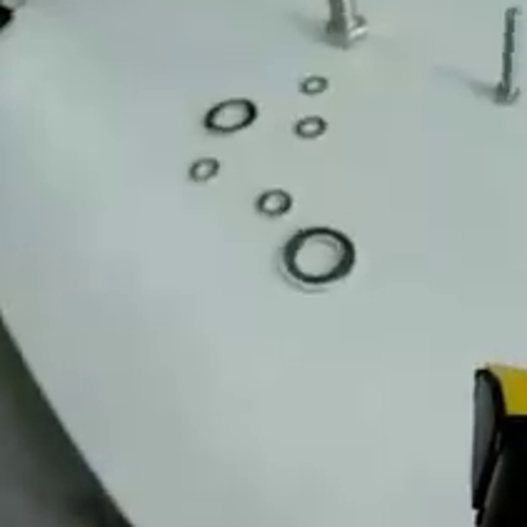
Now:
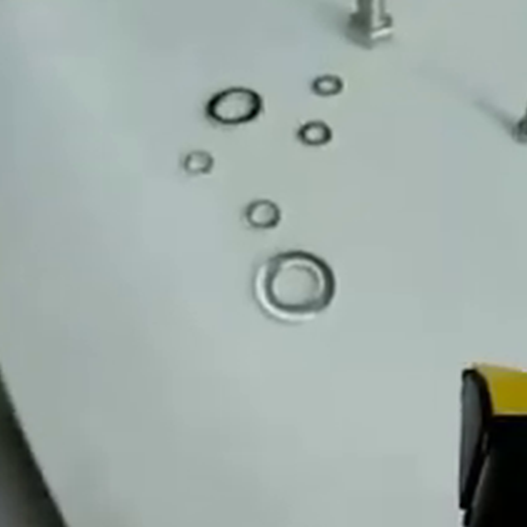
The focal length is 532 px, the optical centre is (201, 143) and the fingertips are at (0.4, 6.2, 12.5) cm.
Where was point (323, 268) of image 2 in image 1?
[341, 239]
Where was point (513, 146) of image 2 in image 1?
[494, 109]
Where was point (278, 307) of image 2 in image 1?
[302, 280]
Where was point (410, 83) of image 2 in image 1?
[391, 72]
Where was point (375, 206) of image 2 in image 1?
[377, 176]
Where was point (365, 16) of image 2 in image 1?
[340, 20]
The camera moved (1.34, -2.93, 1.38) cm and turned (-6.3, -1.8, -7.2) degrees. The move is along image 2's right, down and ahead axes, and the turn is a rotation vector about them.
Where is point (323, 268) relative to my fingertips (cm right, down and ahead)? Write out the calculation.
In image 1: (341, 239)
Lens distortion: small
With the camera's turn undone = (341, 239) rotated by (6.3, 1.8, 7.2) degrees = (347, 198)
Disparity in y = 198 - 268 = -70 px
Pixels from centre = 198 - 143 = 55 px
Depth = (focal length · move down - pixels from centre · move ahead) / disparity = (532 · (-2.93) - 55 · 1.38) / (-70) = (-1558.76 - 75.9) / (-70) = -1634.66 / (-70) = 23.4 cm
Right of the camera ≈ 5.6 cm
Down from the camera ≈ 5.7 cm
From the fingertips = (right, down, depth) - fingertips = (5.6, 5.7, 23.4) - (0.4, 6.2, 12.5) = (5.2, -0.5, 10.9) cm
Between the fingers? no
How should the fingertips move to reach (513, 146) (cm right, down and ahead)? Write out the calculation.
In image 1: (494, 109)
Lens distortion: noticeable, but triangulation still works here
With the camera's turn undone = (494, 109) rotated by (6.3, 1.8, 7.2) degrees = (525, 88)
Disparity in y = 88 - 146 = -58 px
Pixels from centre = 88 - 143 = -55 px
Depth = (focal length · move down - pixels from centre · move ahead) / disparity = (532 · (-2.93) - (-55) · 1.38) / (-58) = (-1558.76 - (-75.9)) / (-58) = -1482.86 / (-58) = 25.6 cm
Right of the camera ≈ 17.1 cm
Down from the camera ≈ 0.1 cm
From the fingertips = (right, down, depth) - fingertips = (17.1, 0.1, 25.6) - (0.4, 6.2, 12.5) = (16.7, -6.1, 13.1) cm
Between the fingers? no
